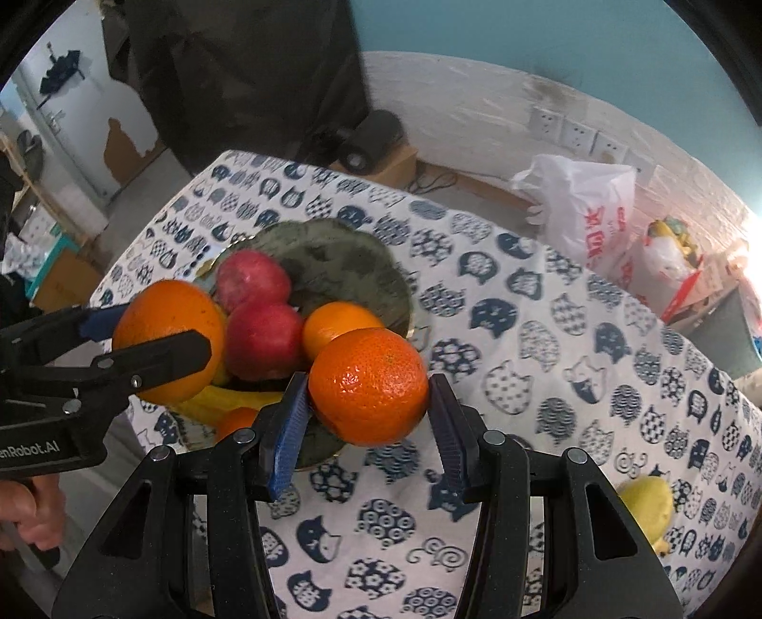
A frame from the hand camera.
quick depth q: does the smaller mandarin located at x=369, y=386 need to go farther from the cam or closer to the cam to get to the banana located at x=223, y=400?
Answer: farther
Toward which side of the image, left or right, must the banana located at x=223, y=400 move to be horizontally centred?
Answer: right
Can you confirm whether the smaller mandarin located at x=369, y=386 is wider than 7 centimetres? Return a boolean.
Answer: false
The banana located at x=223, y=400 is fixed in place; which horizontal direction should the smaller mandarin located at x=369, y=386 be shifted to reach it?
Answer: left
